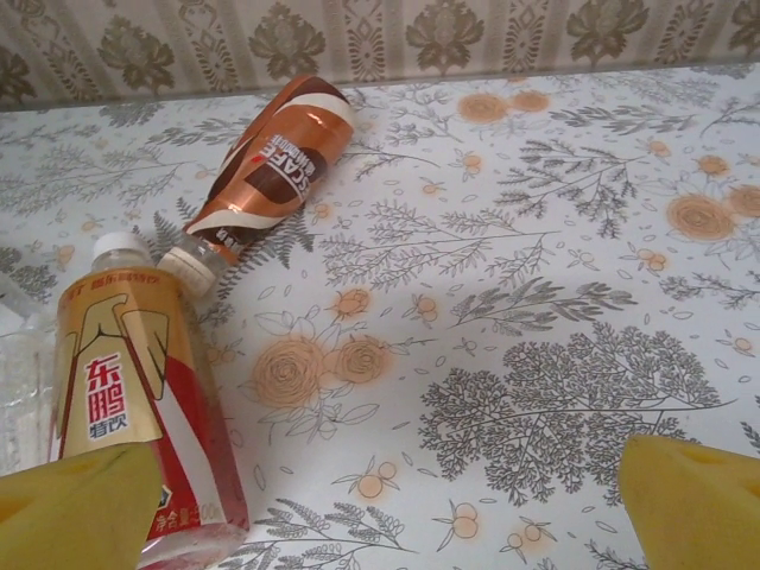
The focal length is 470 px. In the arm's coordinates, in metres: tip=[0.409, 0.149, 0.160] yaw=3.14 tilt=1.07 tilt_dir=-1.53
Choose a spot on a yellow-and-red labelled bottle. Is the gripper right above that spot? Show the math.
Yellow-and-red labelled bottle: at (132, 405)
Where the gripper would land: (414, 549)
Error right in the image ≈ -0.109 m
Error up in the image ≈ 0.046 m
Image right, in the arm's axes = (cos(yaw), sin(yaw)) = (cos(3.14), sin(3.14)) = (-1.000, 0.002)
Image up, in the arm's axes = (-sin(yaw), cos(yaw)) = (-0.002, -1.000)
Move = error right · image right + error up · image up = -0.109 · (-1.000, 0.002) + 0.046 · (-0.002, -1.000) = (0.109, -0.046) m
Goal = tip + move = (0.409, 0.149) + (0.109, -0.046) = (0.518, 0.103) m
Distance to move = √(0.109² + (-0.046)²) = 0.118 m
Lined up (within 0.02 m)? 0.118 ≥ 0.02, so no
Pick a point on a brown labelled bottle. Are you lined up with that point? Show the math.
Brown labelled bottle: at (274, 166)
Where the gripper would land: (414, 549)
Error right in the image ≈ -0.073 m
Error up in the image ≈ 0.202 m
Image right, in the arm's axes = (cos(yaw), sin(yaw)) = (cos(3.14), sin(3.14)) = (-1.000, 0.002)
Image up, in the arm's axes = (-sin(yaw), cos(yaw)) = (-0.002, -1.000)
Move = error right · image right + error up · image up = -0.073 · (-1.000, 0.002) + 0.202 · (-0.002, -1.000) = (0.073, -0.202) m
Goal = tip + move = (0.409, 0.149) + (0.073, -0.202) = (0.482, -0.053) m
Distance to move = √(0.073² + (-0.202)²) = 0.215 m
Lined up (within 0.02 m)? 0.215 ≥ 0.02, so no
